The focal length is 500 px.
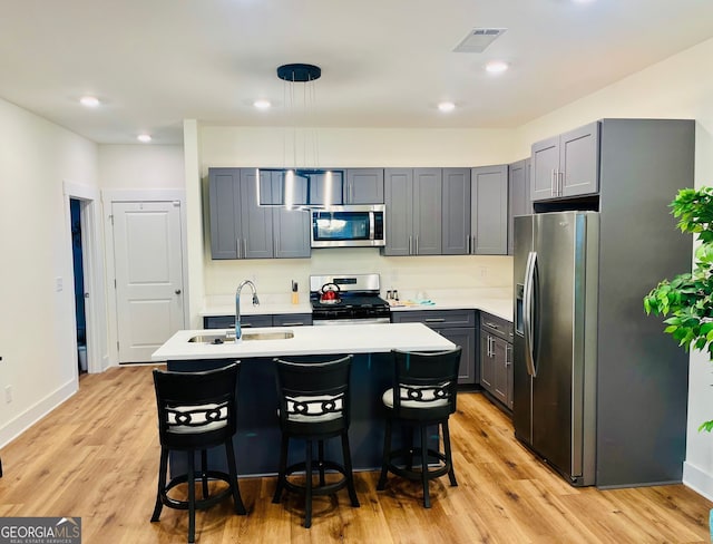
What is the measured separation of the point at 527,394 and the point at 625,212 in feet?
4.71

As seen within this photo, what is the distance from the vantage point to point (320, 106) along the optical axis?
445 cm

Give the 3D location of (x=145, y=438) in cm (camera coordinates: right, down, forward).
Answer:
(-168, 133, 401)

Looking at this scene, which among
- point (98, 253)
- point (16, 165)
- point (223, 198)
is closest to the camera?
point (16, 165)

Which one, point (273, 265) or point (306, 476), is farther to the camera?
point (273, 265)

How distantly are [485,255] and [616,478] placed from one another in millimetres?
2799

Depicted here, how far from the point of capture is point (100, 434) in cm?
412

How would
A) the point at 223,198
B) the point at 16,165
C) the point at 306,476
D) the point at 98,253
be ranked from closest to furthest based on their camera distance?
the point at 306,476
the point at 16,165
the point at 223,198
the point at 98,253

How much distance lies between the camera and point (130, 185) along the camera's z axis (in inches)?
239

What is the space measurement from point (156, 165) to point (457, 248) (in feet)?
12.2

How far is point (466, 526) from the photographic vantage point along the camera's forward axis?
275 cm

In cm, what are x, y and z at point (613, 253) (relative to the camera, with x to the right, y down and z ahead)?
(156, -11, 306)

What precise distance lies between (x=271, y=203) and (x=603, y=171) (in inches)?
119

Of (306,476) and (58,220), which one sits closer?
(306,476)

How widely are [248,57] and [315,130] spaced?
218 centimetres

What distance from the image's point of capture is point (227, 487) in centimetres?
316

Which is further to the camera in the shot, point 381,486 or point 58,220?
point 58,220

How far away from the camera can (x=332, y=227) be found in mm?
5152

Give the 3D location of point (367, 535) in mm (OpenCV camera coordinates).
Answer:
(56, 1394, 2668)

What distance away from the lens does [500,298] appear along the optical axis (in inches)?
217

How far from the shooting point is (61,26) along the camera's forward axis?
8.75 feet

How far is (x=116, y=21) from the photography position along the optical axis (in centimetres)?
262

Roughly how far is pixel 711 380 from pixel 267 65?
132 inches
